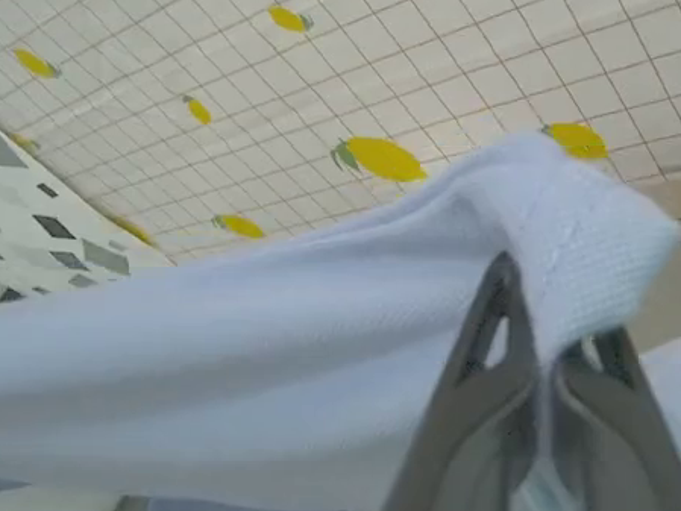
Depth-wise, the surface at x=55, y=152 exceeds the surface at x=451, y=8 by 52.0cm.
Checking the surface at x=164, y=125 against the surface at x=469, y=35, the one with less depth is the surface at x=469, y=35.
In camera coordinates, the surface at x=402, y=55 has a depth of 81.1cm.
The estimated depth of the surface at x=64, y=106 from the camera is 114.5cm.
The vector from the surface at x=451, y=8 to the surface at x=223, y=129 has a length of 41.1cm.
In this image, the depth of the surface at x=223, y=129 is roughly 104.2cm.
